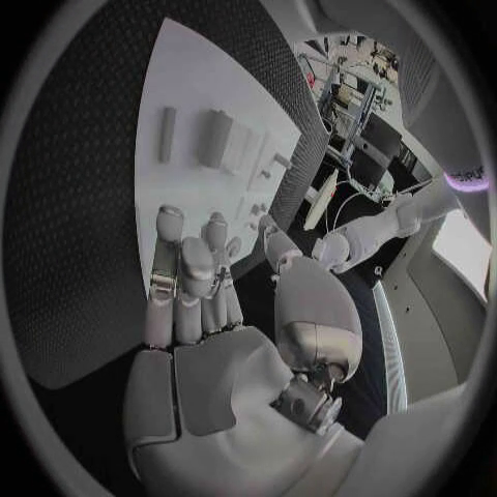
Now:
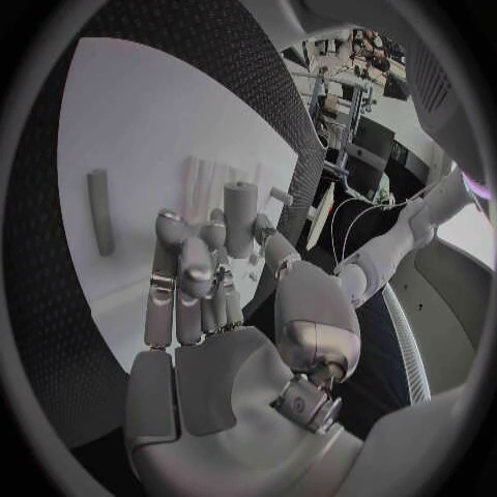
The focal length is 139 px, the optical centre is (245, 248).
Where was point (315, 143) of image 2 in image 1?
[318, 125]
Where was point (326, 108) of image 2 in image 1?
[339, 97]
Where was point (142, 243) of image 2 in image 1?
[181, 166]
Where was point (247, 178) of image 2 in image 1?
[259, 140]
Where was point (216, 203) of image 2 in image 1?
[234, 152]
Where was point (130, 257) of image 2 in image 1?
[172, 174]
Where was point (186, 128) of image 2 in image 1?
[222, 96]
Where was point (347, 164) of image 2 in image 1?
[353, 155]
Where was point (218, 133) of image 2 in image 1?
[242, 103]
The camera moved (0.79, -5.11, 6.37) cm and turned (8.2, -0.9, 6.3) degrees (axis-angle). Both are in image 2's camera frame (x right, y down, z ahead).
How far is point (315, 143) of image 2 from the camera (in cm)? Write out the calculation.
In image 1: (318, 125)
Lens distortion: too large to triangulate
Depth by eye: about 37.8 cm
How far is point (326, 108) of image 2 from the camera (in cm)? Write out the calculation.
In image 1: (339, 97)
Lens distortion: too large to triangulate
Depth by eye: about 90.9 cm
